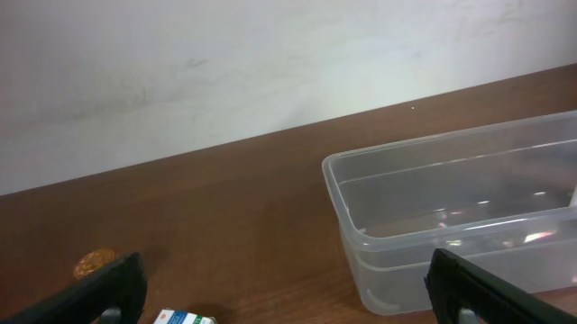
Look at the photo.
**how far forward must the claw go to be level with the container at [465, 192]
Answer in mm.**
219 millimeters from the fingertips.

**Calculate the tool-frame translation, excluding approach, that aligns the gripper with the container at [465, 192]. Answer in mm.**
Move 204 millimeters right and 107 millimeters down.

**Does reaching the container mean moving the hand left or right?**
Right, I think.

